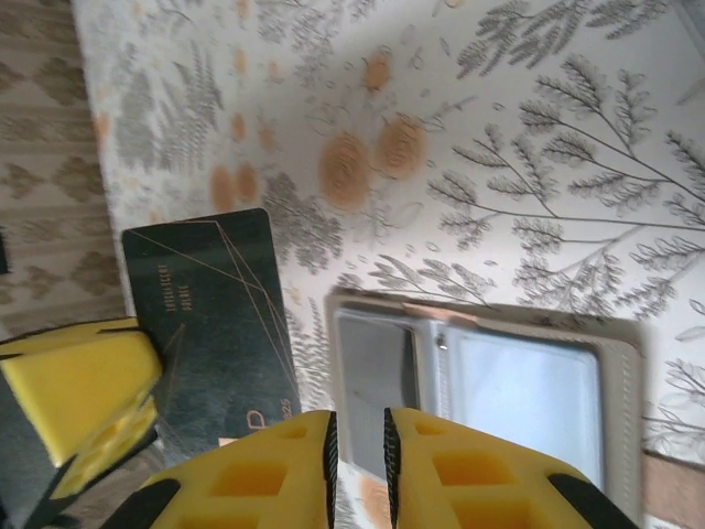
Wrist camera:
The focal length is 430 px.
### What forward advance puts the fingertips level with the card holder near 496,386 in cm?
Roughly 6.4 centimetres ahead of the tips.

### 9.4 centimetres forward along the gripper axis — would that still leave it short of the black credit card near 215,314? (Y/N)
N

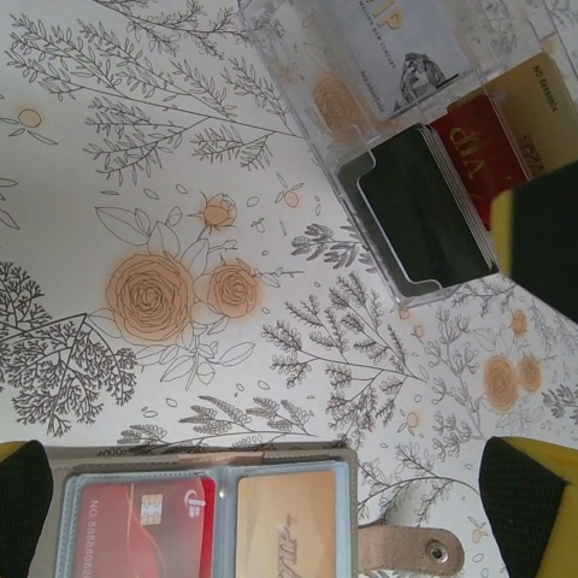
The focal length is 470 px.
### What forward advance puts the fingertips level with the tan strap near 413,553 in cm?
Roughly 8.6 centimetres ahead of the tips.

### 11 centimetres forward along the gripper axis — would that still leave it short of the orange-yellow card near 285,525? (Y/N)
N

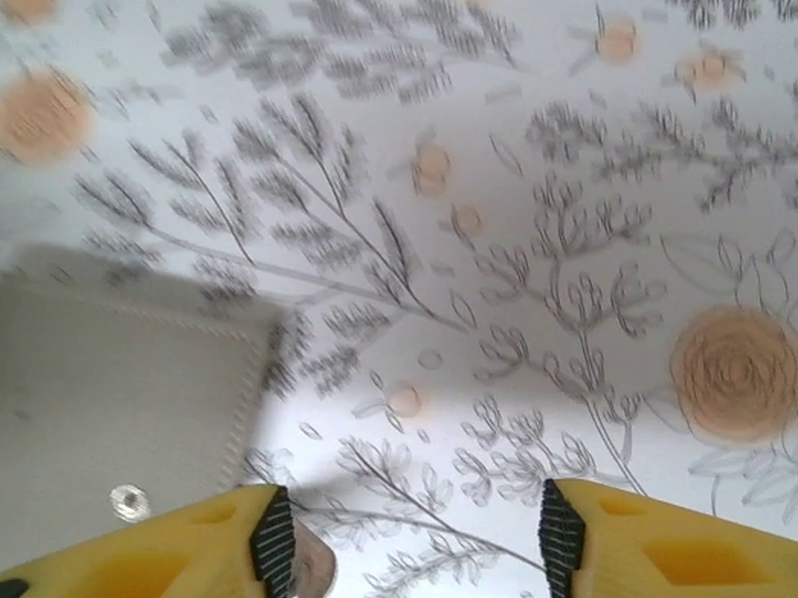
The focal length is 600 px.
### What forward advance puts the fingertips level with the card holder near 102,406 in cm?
Roughly 6.4 centimetres ahead of the tips.

